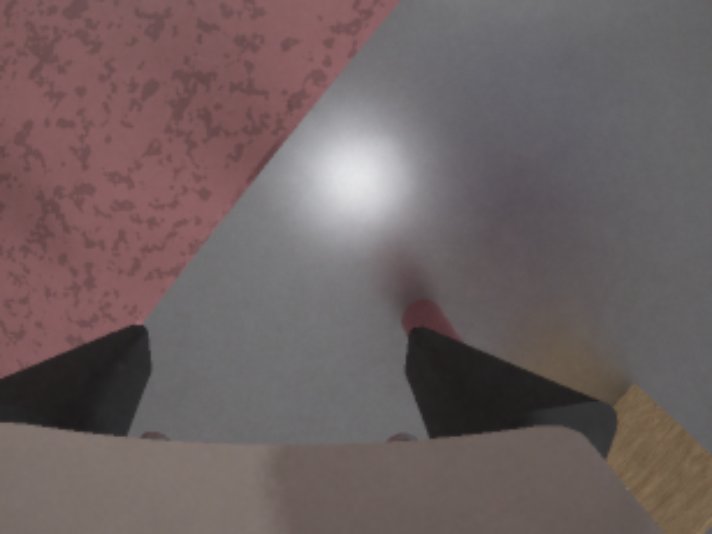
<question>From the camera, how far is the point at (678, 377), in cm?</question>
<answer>128.9 cm.</answer>
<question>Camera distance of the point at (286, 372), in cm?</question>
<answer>It's roughly 108.4 cm from the lens.</answer>
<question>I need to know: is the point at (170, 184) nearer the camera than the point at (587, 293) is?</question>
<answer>yes</answer>
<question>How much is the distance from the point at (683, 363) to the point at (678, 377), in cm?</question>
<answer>I'd say 4.5 cm.</answer>
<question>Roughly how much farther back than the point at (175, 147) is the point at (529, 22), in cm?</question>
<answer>78.1 cm, approximately.</answer>
